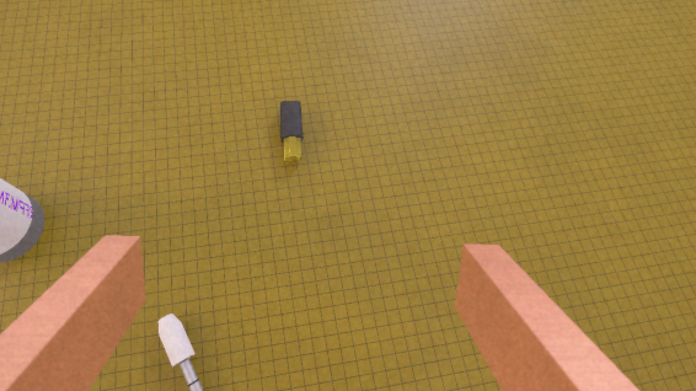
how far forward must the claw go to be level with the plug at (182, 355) about 3.4 in
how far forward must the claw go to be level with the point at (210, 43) about 9.4 in
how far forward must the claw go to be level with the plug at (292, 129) about 7.1 in
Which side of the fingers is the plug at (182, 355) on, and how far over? 2.6 in to the left
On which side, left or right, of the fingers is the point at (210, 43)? left
